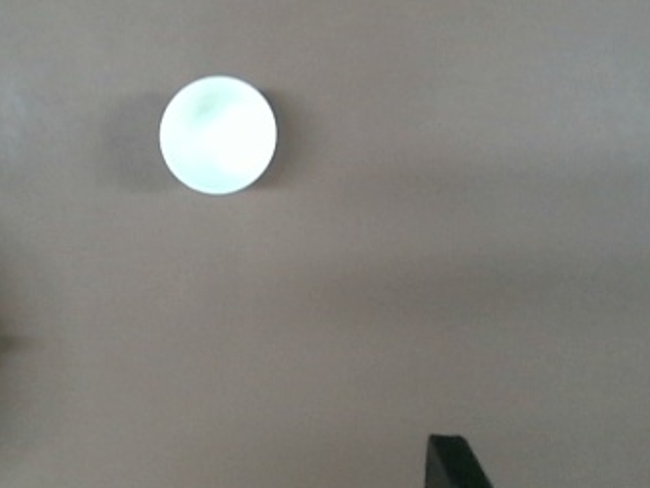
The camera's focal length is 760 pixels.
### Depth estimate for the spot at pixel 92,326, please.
Maybe 58.6 centimeters.

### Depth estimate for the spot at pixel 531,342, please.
Maybe 62.8 centimeters.

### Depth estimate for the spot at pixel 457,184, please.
Maybe 60.5 centimeters.

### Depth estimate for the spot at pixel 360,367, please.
Maybe 61.4 centimeters.

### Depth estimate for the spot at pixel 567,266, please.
Maybe 62.3 centimeters.

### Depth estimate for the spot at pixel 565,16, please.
Maybe 59.7 centimeters.

